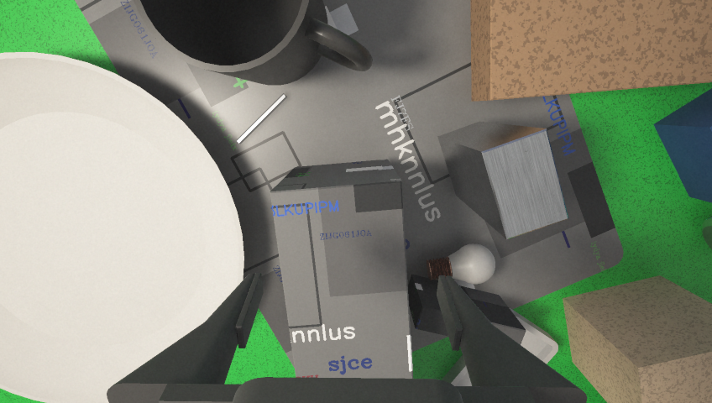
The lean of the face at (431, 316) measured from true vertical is 90 deg.
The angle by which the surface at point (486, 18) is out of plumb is 1 deg.
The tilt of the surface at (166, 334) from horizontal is 33 deg.
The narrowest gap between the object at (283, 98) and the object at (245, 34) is 0.6 cm.
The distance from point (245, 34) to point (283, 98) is 5.1 cm.
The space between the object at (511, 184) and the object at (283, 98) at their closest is 11.8 cm.
